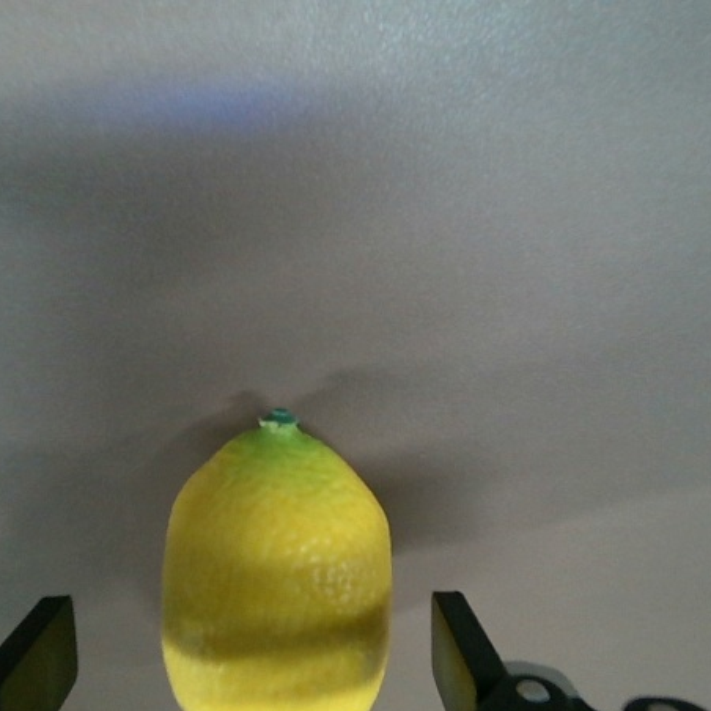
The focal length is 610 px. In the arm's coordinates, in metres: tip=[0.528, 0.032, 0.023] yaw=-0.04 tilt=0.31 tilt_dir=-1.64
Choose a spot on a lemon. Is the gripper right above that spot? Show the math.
Lemon: at (279, 559)
Going straight down, the gripper lands at: (254, 601)
Error right in the image ≈ 0.007 m
Error up in the image ≈ 0.031 m
Image right, in the arm's axes = (cos(yaw), sin(yaw)) = (cos(-0.04), sin(-0.04)) = (0.999, -0.040)
Image up, in the arm's axes = (-sin(yaw), cos(yaw)) = (0.040, 0.999)
Move = error right × image right + error up × image up = 0.007 × (0.999, -0.040) + 0.031 × (0.040, 0.999) = (0.008, 0.031) m
Goal = tip + move = (0.528, 0.032) + (0.008, 0.031) = (0.536, 0.063) m
Length of the move = √(0.008² + 0.031²) = 0.032 m
Lined up (within 0.02 m)? 0.032 ≥ 0.02, so no
